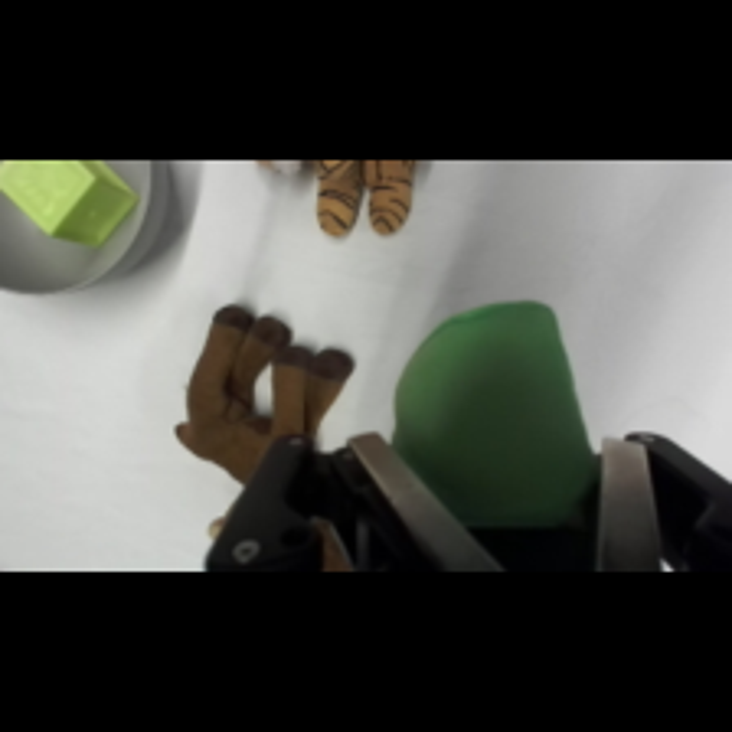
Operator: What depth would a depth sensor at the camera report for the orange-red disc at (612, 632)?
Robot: Not in frame
